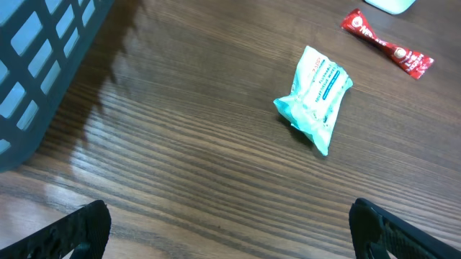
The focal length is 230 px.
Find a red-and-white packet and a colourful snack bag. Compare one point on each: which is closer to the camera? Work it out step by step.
Red-and-white packet: at (412, 60), depth ≈ 37.6 cm
Colourful snack bag: at (310, 107), depth ≈ 25.8 cm
Compare the depths: 25.8 < 37.6
Closer to the camera: colourful snack bag
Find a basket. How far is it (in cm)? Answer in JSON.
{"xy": [48, 27], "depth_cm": 15.2}
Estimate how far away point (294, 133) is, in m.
0.28
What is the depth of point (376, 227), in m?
0.08
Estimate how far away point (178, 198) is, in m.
0.22
